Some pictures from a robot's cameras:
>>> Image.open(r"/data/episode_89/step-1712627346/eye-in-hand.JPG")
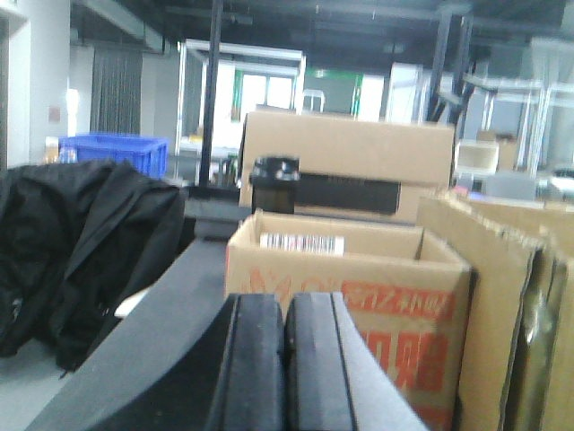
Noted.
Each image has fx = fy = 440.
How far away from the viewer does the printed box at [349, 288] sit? 13.3in
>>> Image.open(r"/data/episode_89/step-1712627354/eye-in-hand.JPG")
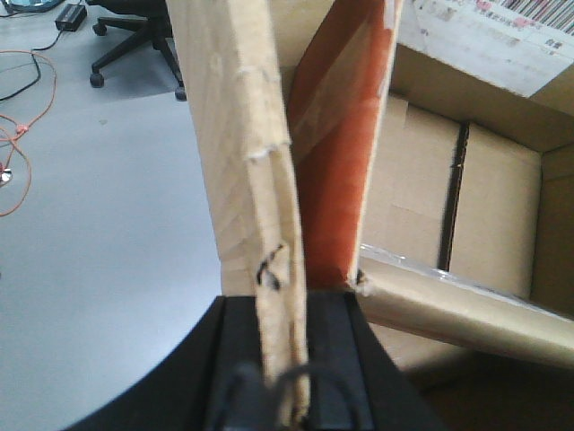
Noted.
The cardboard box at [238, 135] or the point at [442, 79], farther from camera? the point at [442, 79]
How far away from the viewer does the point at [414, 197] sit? 12.3in
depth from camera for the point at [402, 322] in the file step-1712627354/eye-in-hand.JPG 6.9in
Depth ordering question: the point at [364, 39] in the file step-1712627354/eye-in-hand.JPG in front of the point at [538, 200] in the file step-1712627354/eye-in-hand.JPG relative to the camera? yes
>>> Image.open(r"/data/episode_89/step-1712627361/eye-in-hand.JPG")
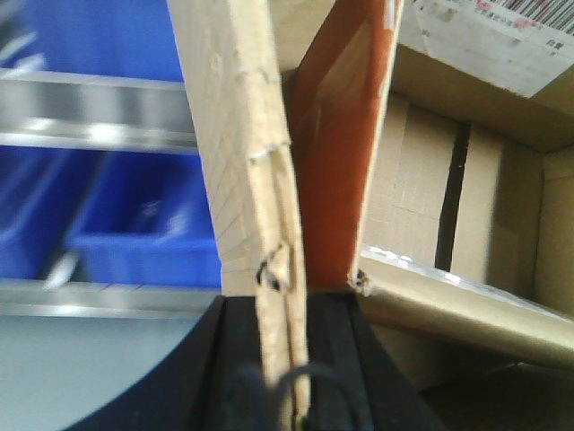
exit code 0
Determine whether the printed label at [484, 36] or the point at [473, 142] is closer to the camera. the printed label at [484, 36]
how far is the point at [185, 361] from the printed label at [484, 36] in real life 11.5in
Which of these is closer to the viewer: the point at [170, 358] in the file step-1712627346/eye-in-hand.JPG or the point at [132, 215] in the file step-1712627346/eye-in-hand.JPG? the point at [170, 358] in the file step-1712627346/eye-in-hand.JPG
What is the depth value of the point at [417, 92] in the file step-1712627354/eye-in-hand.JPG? 12.8in
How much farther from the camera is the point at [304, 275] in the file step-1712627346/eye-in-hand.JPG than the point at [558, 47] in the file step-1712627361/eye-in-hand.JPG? 2.5in
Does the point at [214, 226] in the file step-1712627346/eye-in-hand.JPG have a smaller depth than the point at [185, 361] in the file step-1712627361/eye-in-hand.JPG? no
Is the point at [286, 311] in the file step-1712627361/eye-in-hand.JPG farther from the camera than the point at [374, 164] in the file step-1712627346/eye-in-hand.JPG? no
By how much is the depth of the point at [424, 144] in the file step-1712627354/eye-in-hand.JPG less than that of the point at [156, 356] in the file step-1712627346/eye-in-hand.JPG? 4.2in
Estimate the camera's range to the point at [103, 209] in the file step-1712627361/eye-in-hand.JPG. 36.9in
